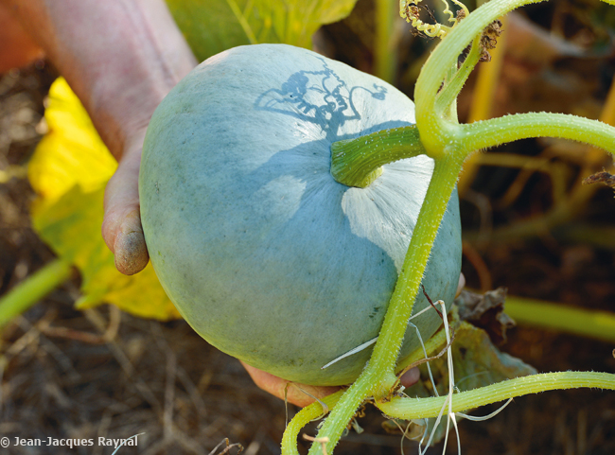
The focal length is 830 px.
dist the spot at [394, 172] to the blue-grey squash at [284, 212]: 8.0 centimeters
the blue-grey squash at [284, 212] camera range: 43.1 centimeters
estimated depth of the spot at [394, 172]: 47.6 centimeters
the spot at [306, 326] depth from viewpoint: 43.5 centimeters
